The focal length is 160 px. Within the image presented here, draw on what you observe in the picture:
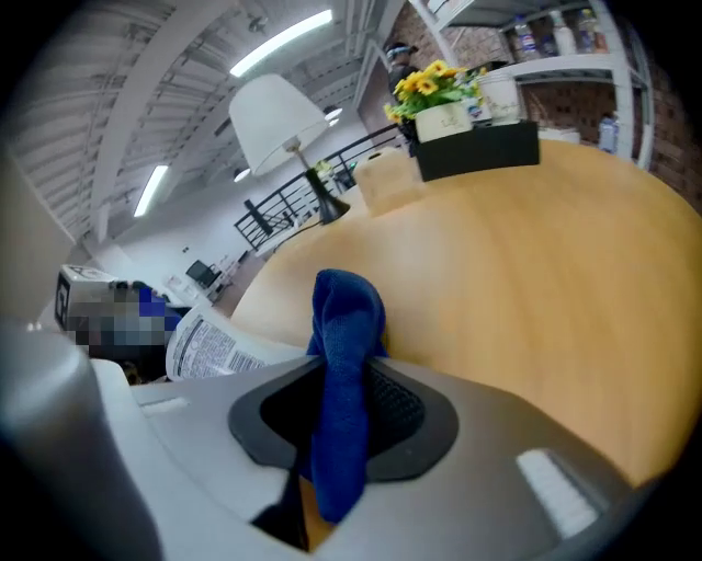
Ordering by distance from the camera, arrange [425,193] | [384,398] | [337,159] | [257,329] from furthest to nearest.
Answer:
[337,159], [425,193], [257,329], [384,398]

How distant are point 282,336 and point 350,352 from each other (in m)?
0.138

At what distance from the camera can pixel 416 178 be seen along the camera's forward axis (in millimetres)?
314

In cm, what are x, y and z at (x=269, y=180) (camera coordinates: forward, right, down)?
(405.0, -220.6, -267.7)

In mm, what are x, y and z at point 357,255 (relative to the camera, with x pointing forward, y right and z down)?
(241, 14, -28)

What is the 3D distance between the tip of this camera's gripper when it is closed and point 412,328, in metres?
0.064

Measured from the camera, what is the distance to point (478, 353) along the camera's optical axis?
8.7cm

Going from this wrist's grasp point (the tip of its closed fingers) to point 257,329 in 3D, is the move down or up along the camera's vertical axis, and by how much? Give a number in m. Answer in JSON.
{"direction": "down", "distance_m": 0.033}

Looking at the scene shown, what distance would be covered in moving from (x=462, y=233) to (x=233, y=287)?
13.122 ft

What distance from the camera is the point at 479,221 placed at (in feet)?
0.534

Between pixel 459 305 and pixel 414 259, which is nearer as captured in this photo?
pixel 459 305

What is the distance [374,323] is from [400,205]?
0.846 ft

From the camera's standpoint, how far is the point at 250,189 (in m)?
3.929

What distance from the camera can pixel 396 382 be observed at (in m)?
0.068

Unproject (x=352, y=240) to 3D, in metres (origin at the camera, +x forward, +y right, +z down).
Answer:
(0.282, 0.008, -0.060)

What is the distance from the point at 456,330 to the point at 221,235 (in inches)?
194.80

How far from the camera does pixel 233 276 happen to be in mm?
3624

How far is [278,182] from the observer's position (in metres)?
4.068

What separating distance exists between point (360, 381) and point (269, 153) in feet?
1.211

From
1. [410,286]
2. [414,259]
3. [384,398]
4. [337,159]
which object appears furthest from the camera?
[337,159]

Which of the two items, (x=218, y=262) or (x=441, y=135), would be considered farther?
(x=218, y=262)

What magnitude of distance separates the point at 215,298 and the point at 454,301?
14.674 feet

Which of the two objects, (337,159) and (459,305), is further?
(337,159)

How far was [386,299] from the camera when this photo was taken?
160 mm

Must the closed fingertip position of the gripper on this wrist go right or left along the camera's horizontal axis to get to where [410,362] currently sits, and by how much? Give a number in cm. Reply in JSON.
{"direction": "right", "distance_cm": 5.3}

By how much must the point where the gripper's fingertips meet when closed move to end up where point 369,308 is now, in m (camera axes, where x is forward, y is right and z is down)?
(0.001, 0.021, -0.031)

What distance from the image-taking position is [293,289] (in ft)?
0.871
